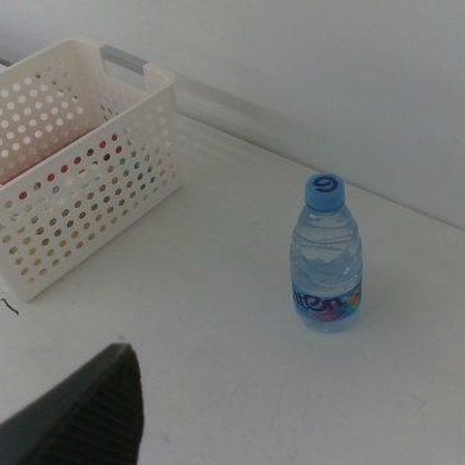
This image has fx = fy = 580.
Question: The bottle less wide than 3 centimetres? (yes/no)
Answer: no

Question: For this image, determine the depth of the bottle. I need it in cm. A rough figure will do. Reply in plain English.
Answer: Depth: 47 centimetres.

